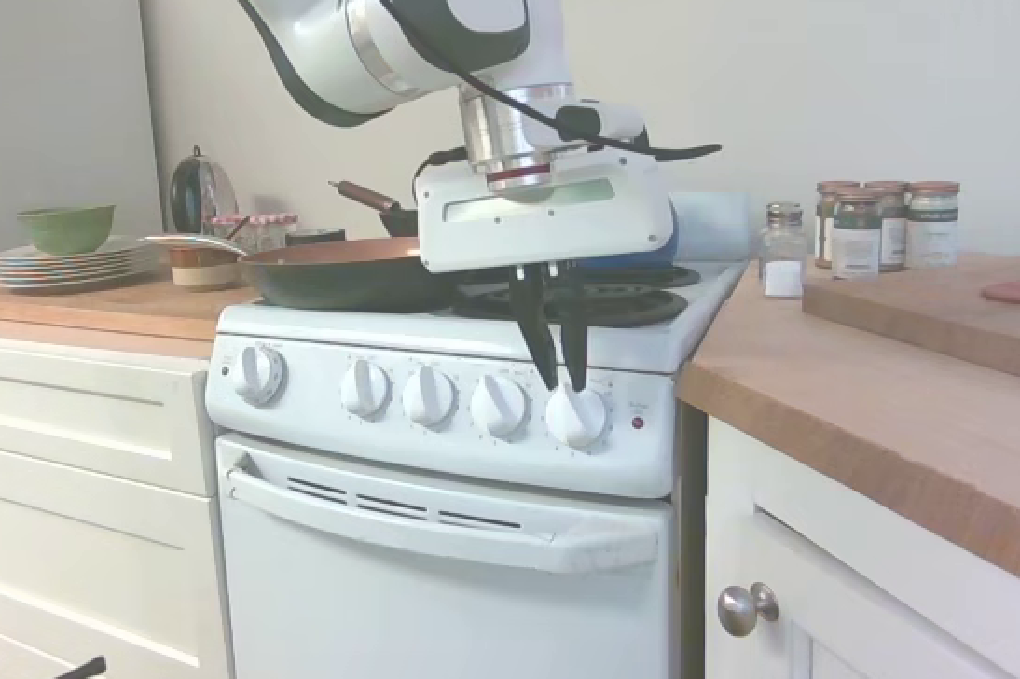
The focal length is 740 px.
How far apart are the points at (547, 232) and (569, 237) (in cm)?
1.8
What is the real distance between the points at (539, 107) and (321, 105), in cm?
15.6
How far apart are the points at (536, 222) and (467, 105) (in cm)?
9.9
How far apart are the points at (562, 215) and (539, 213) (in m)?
0.02
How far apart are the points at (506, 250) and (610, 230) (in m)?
0.08
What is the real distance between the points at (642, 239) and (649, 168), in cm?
4.9
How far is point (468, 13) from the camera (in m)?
0.45
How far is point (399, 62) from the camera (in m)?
0.46
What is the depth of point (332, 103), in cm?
52.3
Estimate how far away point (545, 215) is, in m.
0.54
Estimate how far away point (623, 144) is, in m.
0.51
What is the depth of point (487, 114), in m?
0.52
